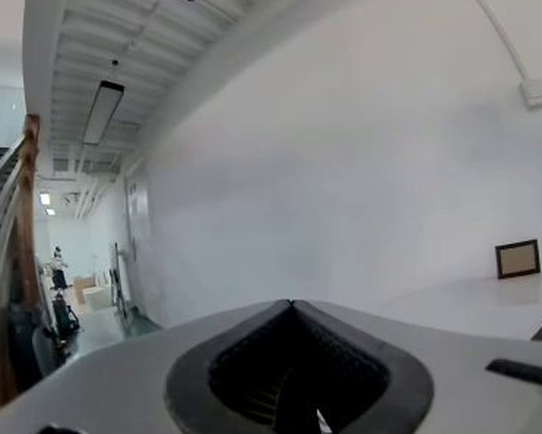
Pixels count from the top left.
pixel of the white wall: 383,157
